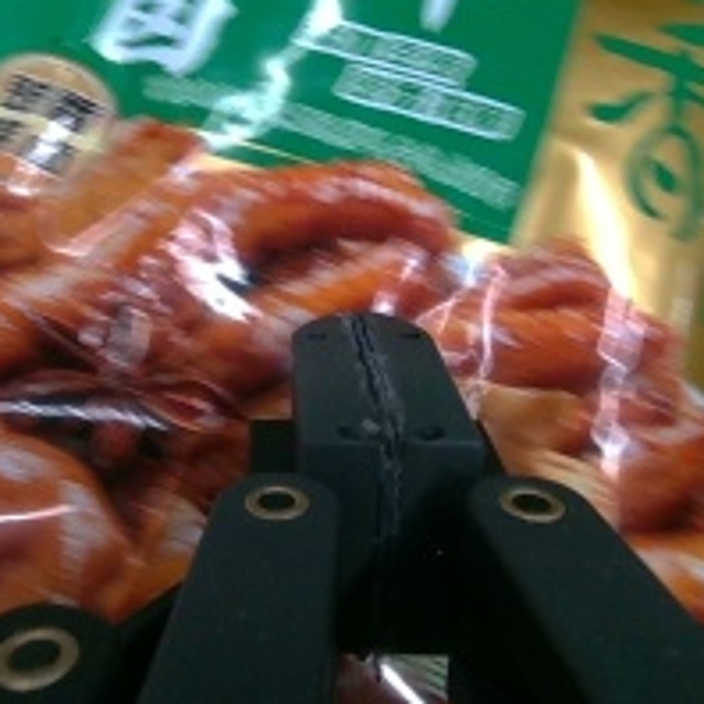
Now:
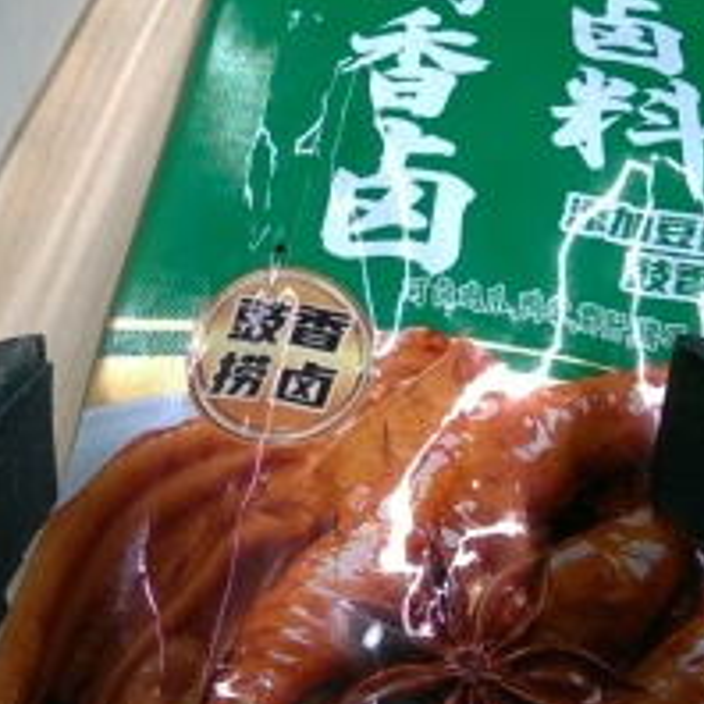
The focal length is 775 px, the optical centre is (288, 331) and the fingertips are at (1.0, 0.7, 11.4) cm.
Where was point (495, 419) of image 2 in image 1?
[196, 195]
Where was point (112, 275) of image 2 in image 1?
out of view
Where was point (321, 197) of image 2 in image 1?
[103, 4]
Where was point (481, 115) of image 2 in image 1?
out of view
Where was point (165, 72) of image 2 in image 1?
out of view
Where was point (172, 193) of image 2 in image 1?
out of view
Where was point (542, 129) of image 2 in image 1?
out of view
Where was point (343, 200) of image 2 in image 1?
[119, 10]
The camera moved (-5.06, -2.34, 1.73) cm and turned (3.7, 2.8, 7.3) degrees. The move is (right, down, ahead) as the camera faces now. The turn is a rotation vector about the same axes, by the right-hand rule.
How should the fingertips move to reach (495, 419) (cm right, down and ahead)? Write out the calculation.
Same point in image 1: (196, 195)
Lens distortion: small
Without the rotation = (196, 195) rotated by (-3.7, -2.8, -7.3) degrees = (145, 260)
Disparity in x = 145 - 495 = -350 px
Pixels from centre = 145 - 288 = -143 px
Depth = (focal length · move right - pixels from centre · move ahead) / disparity = (775 · (-5.06) - (-143) · 1.73) / (-350) = (-3921.5 - (-247.39)) / (-350) = -3674.11 / (-350) = 10.5 cm
Right of the camera = (x - centre x) · depth / focal length = (495 - 288) · 10.5 / 775 = 2.8 cm
Down from the camera = (y - centre y) · depth / focal length = (419 - 331) · 10.5 / 775 = 1.2 cm
Offset = (right, down, depth) - fingertips = (2.8, 1.2, 10.5) - (1.0, 0.7, 11.4) = (1.8, 0.5, -0.9) cm
Between the fingers? yes
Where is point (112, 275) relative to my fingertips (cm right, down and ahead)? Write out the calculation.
Same point in image 1: out of view, so can't triangulate
Depth by eye ≈ 12.0 cm
Right of the camera = (x - centre x) · depth / focal length = (112 - 288) · 12.0 / 775 = -2.7 cm
Down from the camera = (y - centre y) · depth / focal length = (275 - 331) · 12.0 / 775 = -0.9 cm
Offset = (right, down, depth) - fingertips = (-2.7, -0.9, 12.0) - (1.0, 0.7, 11.4) = (-3.7, -1.6, 0.6) cm
Between the fingers? maybe
